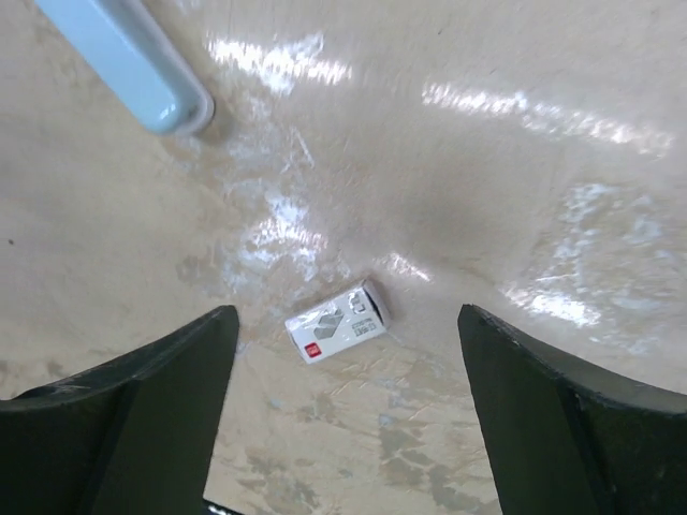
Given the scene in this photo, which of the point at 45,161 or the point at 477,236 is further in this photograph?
the point at 45,161

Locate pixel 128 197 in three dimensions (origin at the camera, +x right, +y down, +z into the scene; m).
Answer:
(-0.145, -0.043, 0.272)

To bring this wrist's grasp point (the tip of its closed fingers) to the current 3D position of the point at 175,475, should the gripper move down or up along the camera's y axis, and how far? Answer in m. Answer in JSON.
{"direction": "down", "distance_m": 0.031}

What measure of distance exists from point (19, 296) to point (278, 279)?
216 millimetres

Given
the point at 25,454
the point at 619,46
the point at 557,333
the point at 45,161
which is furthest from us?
the point at 45,161

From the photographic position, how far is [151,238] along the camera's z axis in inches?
10.87

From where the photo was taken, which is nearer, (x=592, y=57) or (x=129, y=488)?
(x=129, y=488)

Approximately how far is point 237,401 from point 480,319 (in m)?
0.221

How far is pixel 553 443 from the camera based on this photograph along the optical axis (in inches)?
3.17

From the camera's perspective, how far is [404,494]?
0.927ft

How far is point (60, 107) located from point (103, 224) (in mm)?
77

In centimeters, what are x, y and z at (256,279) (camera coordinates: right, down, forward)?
(-6.0, 1.0, 26.6)

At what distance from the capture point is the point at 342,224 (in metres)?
0.243

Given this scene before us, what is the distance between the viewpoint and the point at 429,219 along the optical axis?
23.0 centimetres

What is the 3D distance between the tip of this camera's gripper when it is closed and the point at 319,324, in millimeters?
97

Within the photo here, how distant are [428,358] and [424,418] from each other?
4.2cm

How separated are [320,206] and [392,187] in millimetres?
43

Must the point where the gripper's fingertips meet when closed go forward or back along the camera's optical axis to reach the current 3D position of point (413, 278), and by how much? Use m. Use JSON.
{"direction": "forward", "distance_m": 0.091}

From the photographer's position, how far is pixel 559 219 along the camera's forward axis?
0.702ft

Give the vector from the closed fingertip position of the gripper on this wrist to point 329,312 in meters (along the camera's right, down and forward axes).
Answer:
(-0.012, 0.010, 0.090)

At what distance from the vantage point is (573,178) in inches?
8.17

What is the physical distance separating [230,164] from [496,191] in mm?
151

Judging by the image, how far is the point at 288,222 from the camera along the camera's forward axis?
25.0 centimetres

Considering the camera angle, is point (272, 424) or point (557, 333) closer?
point (557, 333)

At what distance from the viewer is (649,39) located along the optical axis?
18.6 cm

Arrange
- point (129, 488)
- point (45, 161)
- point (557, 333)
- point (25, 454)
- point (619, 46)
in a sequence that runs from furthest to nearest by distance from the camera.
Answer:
point (45, 161) > point (557, 333) > point (619, 46) > point (129, 488) > point (25, 454)

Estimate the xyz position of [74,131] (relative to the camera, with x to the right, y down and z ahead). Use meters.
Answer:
(-0.178, -0.085, 0.269)
